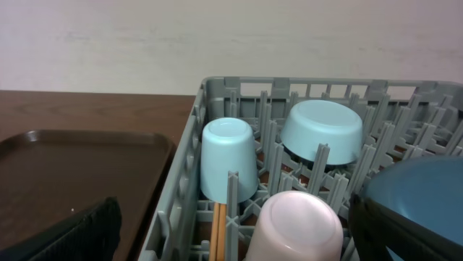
**Question:** From the tips of the fingers, how far is it to the wooden chopstick at <214, 234>?
**Answer:** Close to 171 millimeters.

**Question:** Would the gripper still be short of the pink cup at <298, 231> after advancing 80 millimeters in the direction it points? Answer yes or no.
**Answer:** no

**Question:** Tool tip moves 300 millimeters along its heading. Still short of the light blue cup at <227, 148> afterwards? Answer yes or no.
**Answer:** no

**Question:** Quick one: lateral offset from the jaws to the pink cup at <298, 231>?
**Answer:** 45 millimeters to the right to line up with the pink cup at <298, 231>.

**Question:** The pink cup at <298, 231>: how far above or below the gripper axis, as the wrist camera sees it?
**Answer:** Offset is 52 millimeters down.

**Question:** Which direction and how far sideways to align the fingertips with the light blue cup at <227, 148>?
**Answer:** It's 3 millimeters to the left.

